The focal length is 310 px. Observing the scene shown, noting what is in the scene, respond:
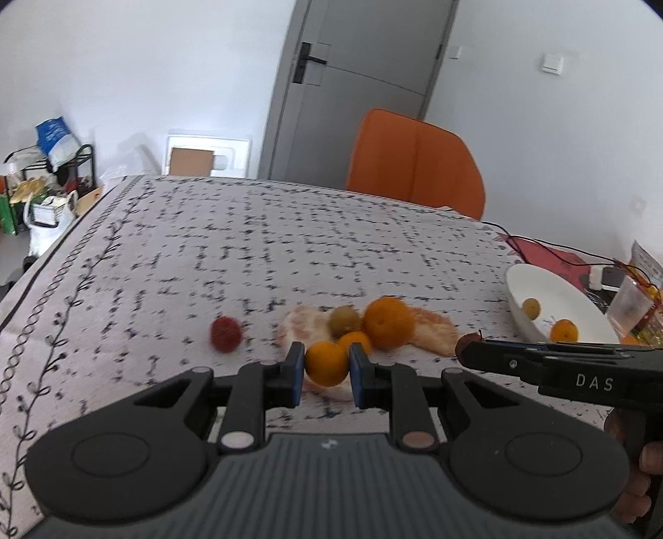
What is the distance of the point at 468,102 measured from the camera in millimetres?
1243

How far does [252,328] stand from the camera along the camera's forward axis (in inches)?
8.97

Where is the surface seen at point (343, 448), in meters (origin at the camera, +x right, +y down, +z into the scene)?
(0.003, 0.036, 0.057)

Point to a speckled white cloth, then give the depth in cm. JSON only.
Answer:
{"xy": [257, 249], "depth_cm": 31.2}

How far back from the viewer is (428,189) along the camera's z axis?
2.782 feet

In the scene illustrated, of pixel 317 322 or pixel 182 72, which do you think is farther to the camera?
pixel 182 72

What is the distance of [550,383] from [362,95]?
171.7 cm

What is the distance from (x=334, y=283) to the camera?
0.295m

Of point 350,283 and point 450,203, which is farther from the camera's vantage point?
point 450,203

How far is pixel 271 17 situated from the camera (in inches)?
43.97

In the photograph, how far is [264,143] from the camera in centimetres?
152.7

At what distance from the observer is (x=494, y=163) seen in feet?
3.678

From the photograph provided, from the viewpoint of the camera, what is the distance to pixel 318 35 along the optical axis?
1222 millimetres

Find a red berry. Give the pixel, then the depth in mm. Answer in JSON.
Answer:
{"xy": [226, 334], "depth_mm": 199}

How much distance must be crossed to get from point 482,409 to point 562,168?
1138 millimetres

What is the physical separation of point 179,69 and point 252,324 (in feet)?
5.247

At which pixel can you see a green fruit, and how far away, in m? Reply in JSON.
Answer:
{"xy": [343, 320], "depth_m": 0.232}

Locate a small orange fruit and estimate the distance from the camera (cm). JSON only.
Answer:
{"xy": [326, 363], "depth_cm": 12.8}

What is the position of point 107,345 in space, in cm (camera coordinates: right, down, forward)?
(-15.5, 4.8, 17.2)

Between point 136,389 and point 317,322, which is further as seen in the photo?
point 317,322

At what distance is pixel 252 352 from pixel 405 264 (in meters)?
0.219
